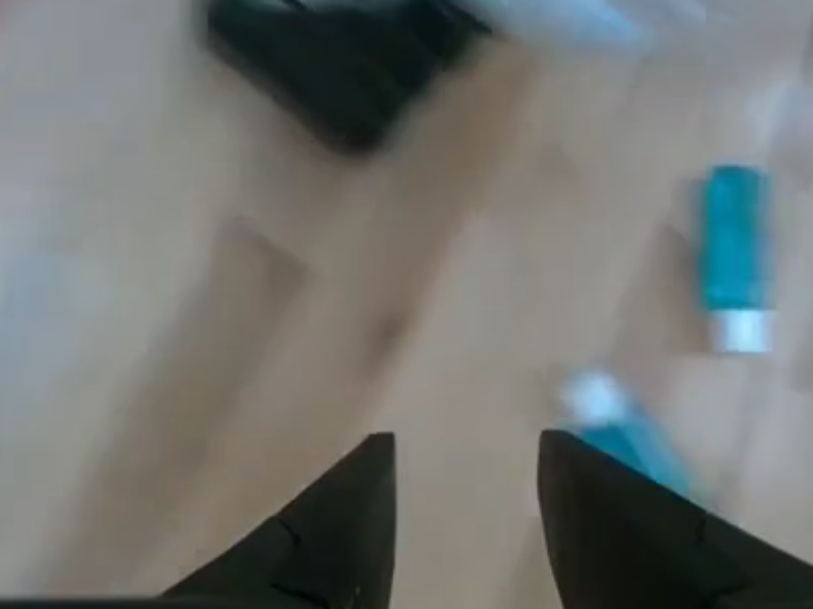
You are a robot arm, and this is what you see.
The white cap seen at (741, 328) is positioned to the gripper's right.
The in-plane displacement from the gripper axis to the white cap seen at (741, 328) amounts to 14.7 cm right and 5.1 cm down.
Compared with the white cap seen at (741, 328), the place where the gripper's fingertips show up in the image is lower.
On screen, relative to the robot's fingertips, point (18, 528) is lower.
